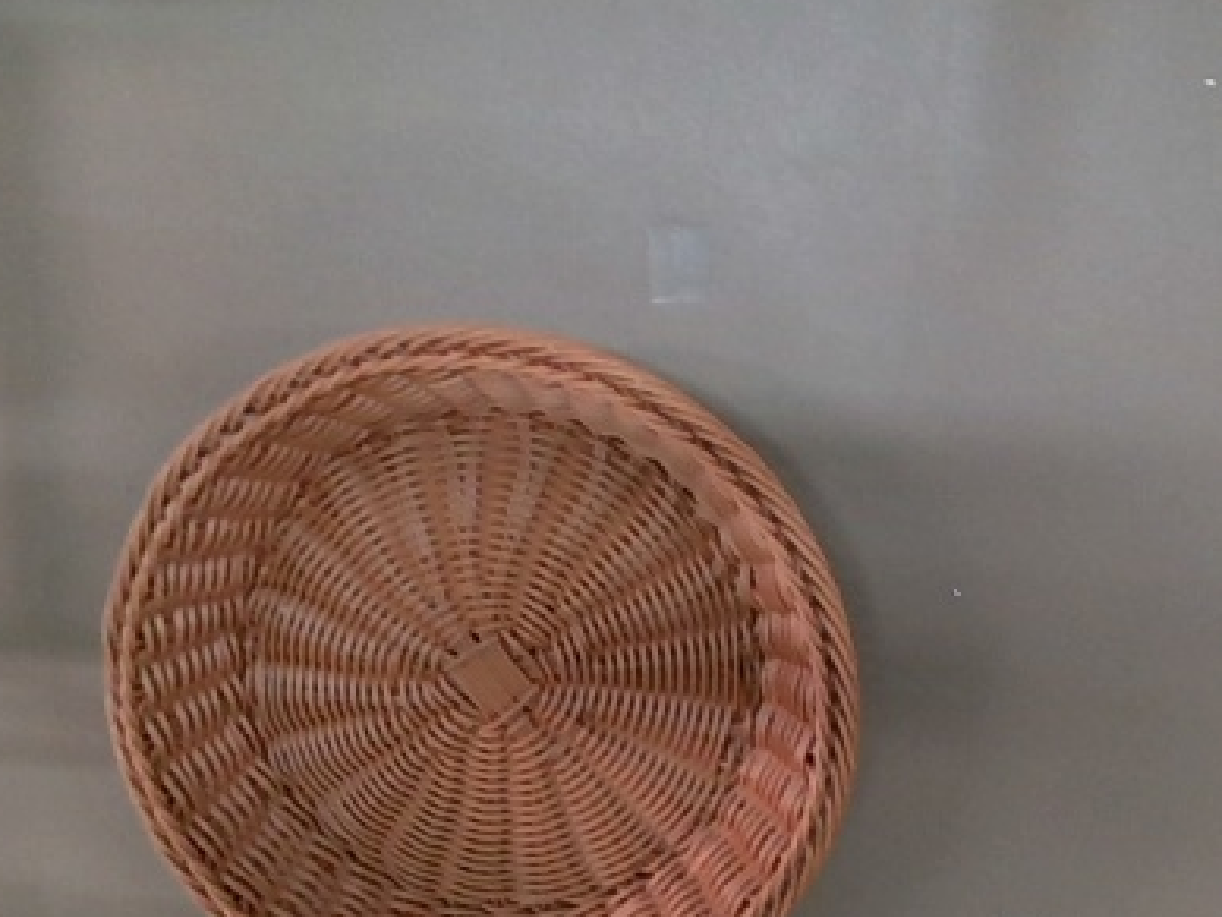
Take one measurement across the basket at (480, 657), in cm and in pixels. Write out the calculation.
Actual size ≈ 29.3 cm
Opposite edges: (108, 686), (855, 686)
Size in the image = 855 - 108 = 747 px
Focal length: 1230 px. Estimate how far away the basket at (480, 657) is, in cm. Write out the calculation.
Distance = focal length · actual size / size in the image = 1230 · 29.3 / 747 = 48.2 cm
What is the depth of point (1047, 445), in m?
0.498
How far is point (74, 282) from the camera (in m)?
0.506
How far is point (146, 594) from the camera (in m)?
0.476
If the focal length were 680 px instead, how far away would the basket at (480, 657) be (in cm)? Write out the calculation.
Distance = focal length · actual size / size in the image = 680 · 29.3 / 747 = 26.7 cm
